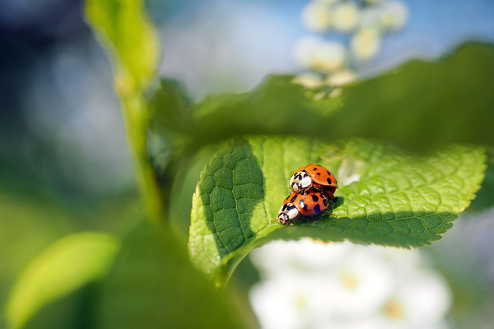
Input: Distance, the white flower located at (319, 54) to the mating ladybug pair located at (308, 193)? I need it in cm. No need to be exact. Leave out the unit.
Output: 3
Input: Estimate how far from the lens the white flower located at (319, 54) is. I need it in cm. No need to be exact. Leave out the unit.
Output: 8
